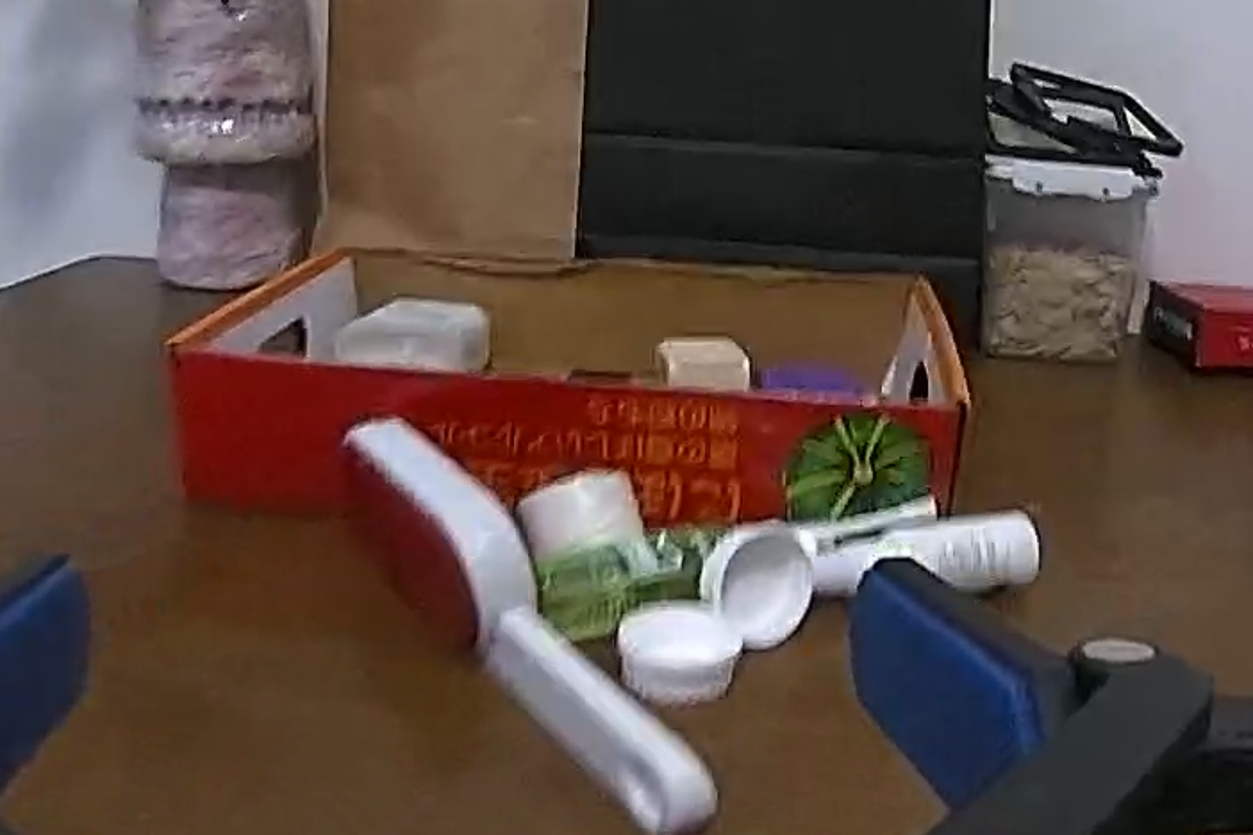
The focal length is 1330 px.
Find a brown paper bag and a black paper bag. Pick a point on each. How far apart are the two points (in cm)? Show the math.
Brown paper bag: pixel (456, 24), depth: about 91.0 cm
Black paper bag: pixel (784, 72), depth: about 79.5 cm
Offset in the image plane: about 20.8 cm
Depth offset = 91.0 - 79.5 = 11.5 cm
Total distance = sqrt(offset in the image plane^2 + depth offset^2) = sqrt(20.8^2 + 11.5^2) = 23.8 cm
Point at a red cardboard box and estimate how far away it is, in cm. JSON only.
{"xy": [257, 409], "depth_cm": 54.7}
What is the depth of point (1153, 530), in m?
0.52
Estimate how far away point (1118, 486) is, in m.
0.58
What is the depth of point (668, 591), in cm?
44.8
